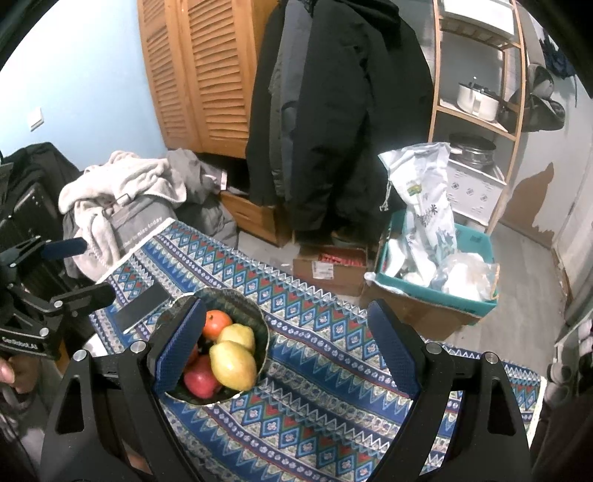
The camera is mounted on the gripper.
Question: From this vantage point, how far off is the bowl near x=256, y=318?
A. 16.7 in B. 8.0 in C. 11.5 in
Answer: A

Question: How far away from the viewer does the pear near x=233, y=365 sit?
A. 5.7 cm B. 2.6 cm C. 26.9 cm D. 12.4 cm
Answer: C

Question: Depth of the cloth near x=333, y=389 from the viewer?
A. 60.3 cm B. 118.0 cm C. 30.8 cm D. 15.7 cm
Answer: C

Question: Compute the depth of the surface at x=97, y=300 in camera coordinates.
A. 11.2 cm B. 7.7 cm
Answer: A

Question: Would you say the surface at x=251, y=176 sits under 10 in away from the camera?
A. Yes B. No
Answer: B

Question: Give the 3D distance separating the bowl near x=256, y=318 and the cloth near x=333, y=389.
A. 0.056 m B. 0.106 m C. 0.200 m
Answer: C

